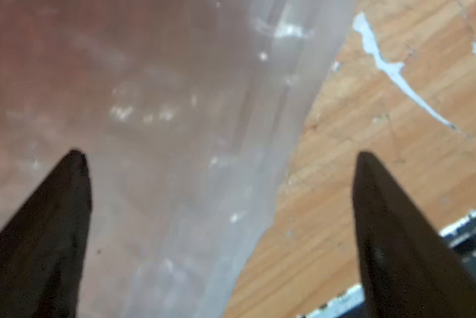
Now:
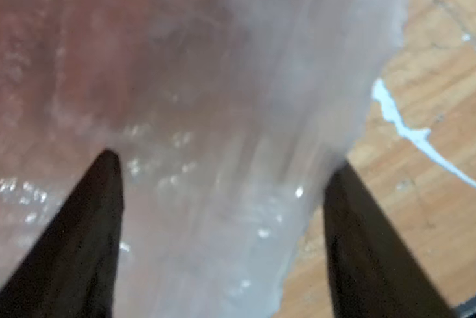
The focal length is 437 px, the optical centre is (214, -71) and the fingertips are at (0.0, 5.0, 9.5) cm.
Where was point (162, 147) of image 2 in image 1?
[166, 77]
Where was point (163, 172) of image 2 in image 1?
[163, 105]
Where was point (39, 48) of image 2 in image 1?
out of view
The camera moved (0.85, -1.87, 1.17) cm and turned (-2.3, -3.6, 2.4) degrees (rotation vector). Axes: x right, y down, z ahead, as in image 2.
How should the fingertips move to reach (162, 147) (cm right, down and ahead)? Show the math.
Match in image 1: (166, 77)
Lens distortion: small
With the camera's turn undone = (166, 77) rotated by (2.3, 3.6, -2.4) degrees = (200, 58)
Parallax in y = 58 - 147 = -89 px
Pixels from centre = 58 - (-71) = 129 px
Depth = (focal length * move down - pixels from centre * move ahead) / parallax = (437 * (-1.87) - 129 * 1.17) / (-89) = (-817.19 - 150.93) / (-89) = -968.12 / (-89) = 10.9 cm
Right of the camera ~ -1.3 cm
Down from the camera ~ 5.1 cm
Offset = (right, down, depth) - fingertips = (-1.3, 5.1, 10.9) - (0.0, 5.0, 9.5) = (-1.3, 0.1, 1.4) cm
Is that point where the fingertips would close? maybe
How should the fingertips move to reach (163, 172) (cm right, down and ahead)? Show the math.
Match in image 1: (163, 105)
Lens distortion: small
With the camera's turn undone = (163, 105) rotated by (2.3, 3.6, -2.4) degrees = (198, 86)
Parallax in y = 86 - 172 = -86 px
Pixels from centre = 86 - (-71) = 157 px
Depth = (focal length * move down - pixels from centre * move ahead) / parallax = (437 * (-1.87) - 157 * 1.17) / (-86) = (-817.19 - 183.69) / (-86) = -1000.88 / (-86) = 11.6 cm
Right of the camera ~ -1.4 cm
Down from the camera ~ 6.0 cm
Offset = (right, down, depth) - fingertips = (-1.4, 6.0, 11.6) - (0.0, 5.0, 9.5) = (-1.4, 1.0, 2.1) cm
Is that point where the fingertips would close? no
